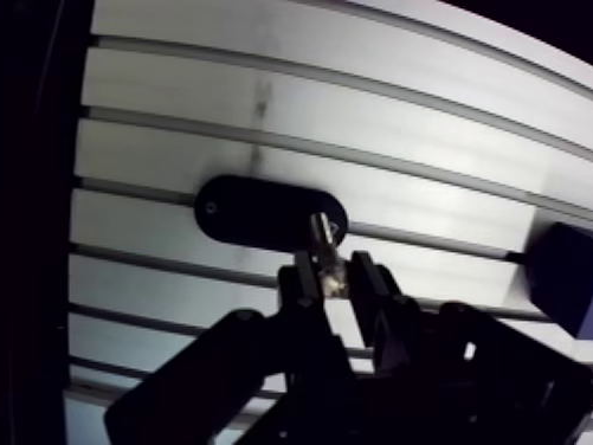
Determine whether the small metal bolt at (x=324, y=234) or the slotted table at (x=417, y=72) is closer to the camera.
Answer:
That's the small metal bolt.
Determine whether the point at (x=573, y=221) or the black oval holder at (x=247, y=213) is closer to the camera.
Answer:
That's the black oval holder at (x=247, y=213).
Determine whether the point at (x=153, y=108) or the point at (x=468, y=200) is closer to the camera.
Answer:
That's the point at (x=153, y=108).
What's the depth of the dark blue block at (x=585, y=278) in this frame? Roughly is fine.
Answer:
I'd estimate 29 centimetres.
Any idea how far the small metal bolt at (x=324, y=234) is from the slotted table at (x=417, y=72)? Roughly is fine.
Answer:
Roughly 17 centimetres.
